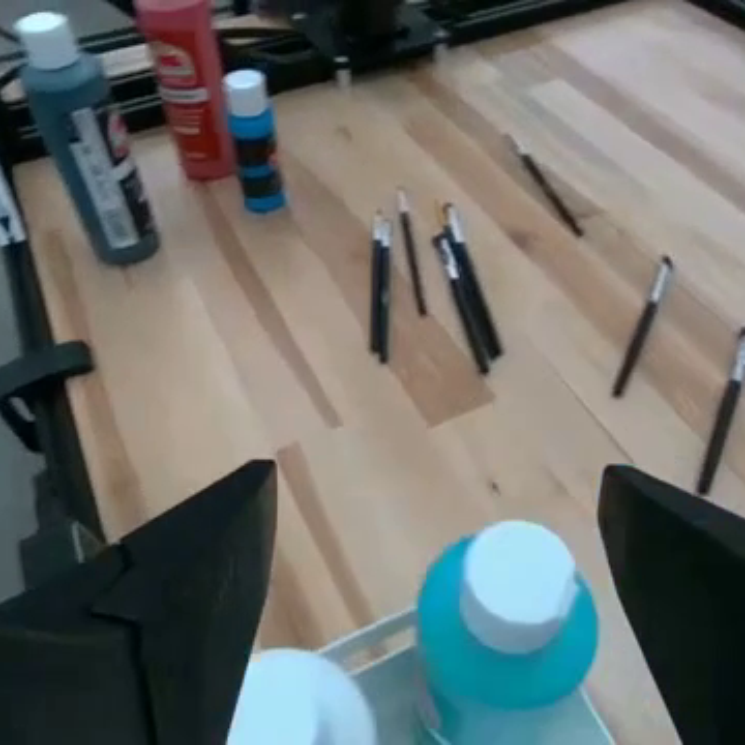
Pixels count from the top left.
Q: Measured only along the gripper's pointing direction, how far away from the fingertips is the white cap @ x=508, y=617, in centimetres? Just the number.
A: 3.0
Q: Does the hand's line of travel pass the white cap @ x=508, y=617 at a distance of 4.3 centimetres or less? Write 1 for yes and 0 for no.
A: 0
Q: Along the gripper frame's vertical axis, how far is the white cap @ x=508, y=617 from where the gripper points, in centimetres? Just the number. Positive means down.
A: 5.1
